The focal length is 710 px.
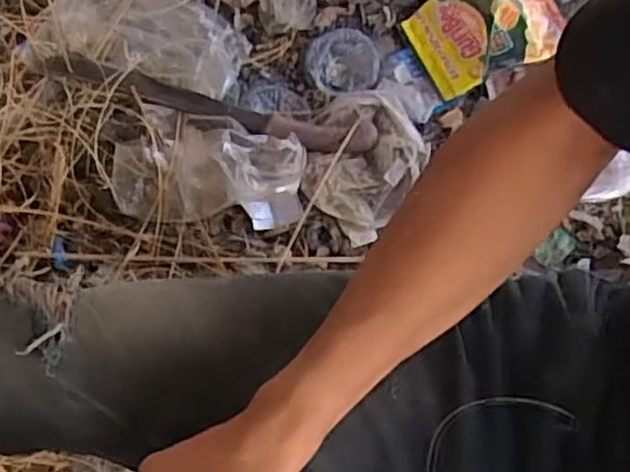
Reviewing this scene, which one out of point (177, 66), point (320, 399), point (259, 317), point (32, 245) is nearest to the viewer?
point (320, 399)

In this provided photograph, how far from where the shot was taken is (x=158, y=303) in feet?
1.65

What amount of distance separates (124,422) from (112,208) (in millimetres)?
350

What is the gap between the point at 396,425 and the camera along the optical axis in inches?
18.44

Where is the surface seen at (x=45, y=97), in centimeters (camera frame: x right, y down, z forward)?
(-32.1, -16.5, 82.3)

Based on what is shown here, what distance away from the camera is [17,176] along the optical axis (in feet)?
2.53

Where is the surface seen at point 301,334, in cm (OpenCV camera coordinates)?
(-1.0, 6.9, 49.4)

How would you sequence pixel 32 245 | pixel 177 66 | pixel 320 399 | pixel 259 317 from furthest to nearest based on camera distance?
pixel 177 66 > pixel 32 245 > pixel 259 317 > pixel 320 399

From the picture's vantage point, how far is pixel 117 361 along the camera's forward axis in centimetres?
47.8

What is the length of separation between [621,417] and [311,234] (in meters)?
0.47

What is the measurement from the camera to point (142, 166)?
788 mm

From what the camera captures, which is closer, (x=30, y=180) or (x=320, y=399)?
(x=320, y=399)

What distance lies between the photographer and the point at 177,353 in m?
0.48

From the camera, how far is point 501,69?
0.90 m

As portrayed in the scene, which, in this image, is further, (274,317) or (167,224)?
(167,224)

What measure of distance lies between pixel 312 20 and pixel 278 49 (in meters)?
0.06

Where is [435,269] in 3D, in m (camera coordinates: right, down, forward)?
(0.066, 0.020, 0.413)

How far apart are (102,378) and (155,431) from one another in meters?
0.05

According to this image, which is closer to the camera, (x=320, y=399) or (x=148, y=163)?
(x=320, y=399)

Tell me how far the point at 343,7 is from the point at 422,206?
1.855 feet

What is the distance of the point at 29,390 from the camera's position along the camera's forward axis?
1.577 ft

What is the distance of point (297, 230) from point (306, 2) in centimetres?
30.5

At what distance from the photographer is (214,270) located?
786mm
